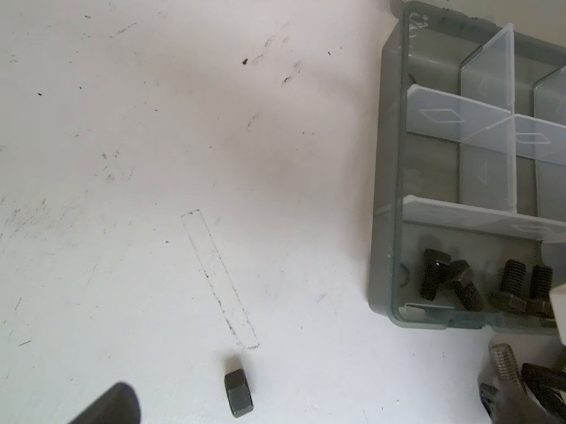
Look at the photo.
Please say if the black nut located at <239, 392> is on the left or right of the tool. left
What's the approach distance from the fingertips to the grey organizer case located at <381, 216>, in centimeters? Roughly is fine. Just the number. 15
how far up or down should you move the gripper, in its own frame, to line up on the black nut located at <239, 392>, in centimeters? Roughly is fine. 9 down
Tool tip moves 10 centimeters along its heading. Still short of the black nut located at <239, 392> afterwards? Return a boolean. False
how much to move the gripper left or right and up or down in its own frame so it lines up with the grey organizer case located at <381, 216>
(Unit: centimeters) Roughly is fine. 4 to the right, 3 down
